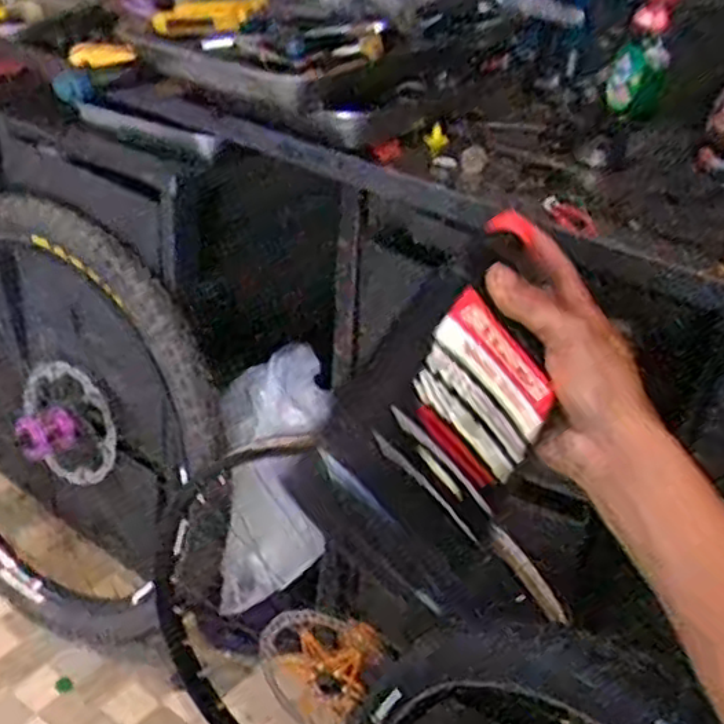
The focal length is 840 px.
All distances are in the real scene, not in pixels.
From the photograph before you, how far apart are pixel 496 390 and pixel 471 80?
2.051ft

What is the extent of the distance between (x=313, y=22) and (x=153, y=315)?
45.1cm

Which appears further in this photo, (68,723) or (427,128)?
(68,723)

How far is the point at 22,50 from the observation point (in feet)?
3.803

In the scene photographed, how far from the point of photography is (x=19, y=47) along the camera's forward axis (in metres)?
1.158

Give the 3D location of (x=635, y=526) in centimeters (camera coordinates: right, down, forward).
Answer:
(15.7, 9.5, 47.8)

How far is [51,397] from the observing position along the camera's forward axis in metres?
1.303

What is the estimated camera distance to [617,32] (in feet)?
3.246

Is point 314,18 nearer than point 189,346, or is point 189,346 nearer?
point 314,18

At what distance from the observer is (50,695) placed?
4.237 ft

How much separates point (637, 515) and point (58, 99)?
989 millimetres

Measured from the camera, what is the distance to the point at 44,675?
132.4cm

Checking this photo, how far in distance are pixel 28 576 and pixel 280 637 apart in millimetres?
604

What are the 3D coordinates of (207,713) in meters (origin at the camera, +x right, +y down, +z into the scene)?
(-0.236, 0.536, 1.248)

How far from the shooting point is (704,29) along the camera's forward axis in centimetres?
89.6

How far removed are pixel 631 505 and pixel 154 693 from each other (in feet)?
3.431

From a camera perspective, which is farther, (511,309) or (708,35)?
(708,35)

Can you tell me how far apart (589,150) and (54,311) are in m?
0.930

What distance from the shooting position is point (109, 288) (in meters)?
1.116

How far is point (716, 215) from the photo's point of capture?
0.959m

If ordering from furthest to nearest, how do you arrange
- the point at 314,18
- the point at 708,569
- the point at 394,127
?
the point at 394,127 → the point at 314,18 → the point at 708,569

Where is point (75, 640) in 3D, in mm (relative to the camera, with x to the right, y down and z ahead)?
(-478, 464, 1369)

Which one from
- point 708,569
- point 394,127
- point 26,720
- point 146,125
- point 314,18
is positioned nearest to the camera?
point 708,569
